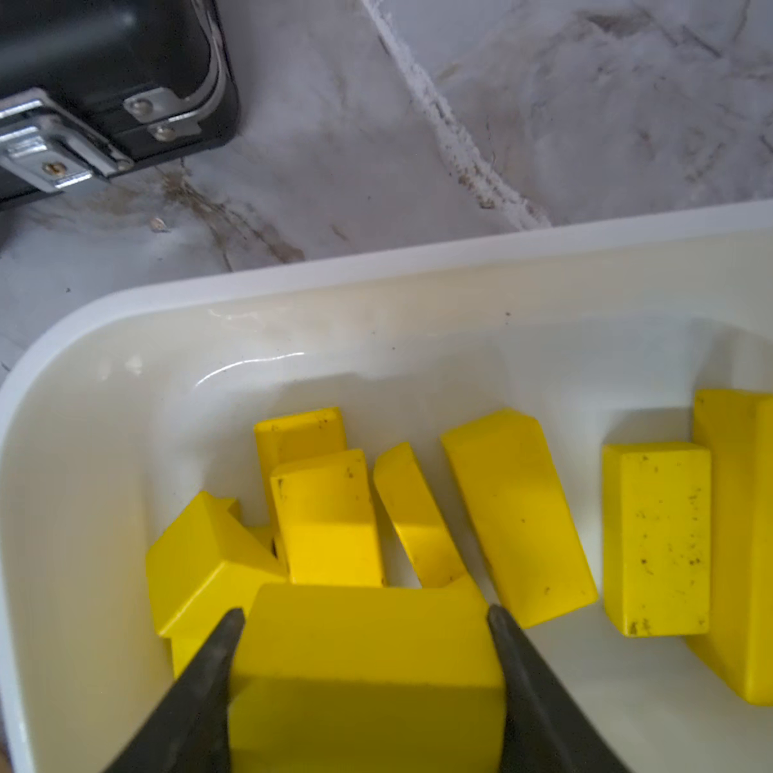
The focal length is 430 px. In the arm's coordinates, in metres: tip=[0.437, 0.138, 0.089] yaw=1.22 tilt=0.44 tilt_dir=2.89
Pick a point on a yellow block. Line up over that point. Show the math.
Yellow block: at (751, 428)
Where the gripper would land: (369, 631)
Offset right in the image: about 0.115 m
Offset up in the image: about 0.038 m
Image right, in the arm's axes = (cos(yaw), sin(yaw)) = (cos(1.22), sin(1.22)) = (0.344, 0.939)
Image up, in the arm's axes = (-sin(yaw), cos(yaw)) = (-0.939, 0.344)
Move = offset right * image right + offset up * image up = 0.115 * (0.344, 0.939) + 0.038 * (-0.939, 0.344) = (0.004, 0.121) m
Goal = tip + move = (0.437, 0.138) + (0.004, 0.121) = (0.441, 0.259) m
Distance to move = sqrt(0.004^2 + 0.121^2) = 0.121 m
Lined up to begin with (within 0.02 m)? 0.121 >= 0.02, so no
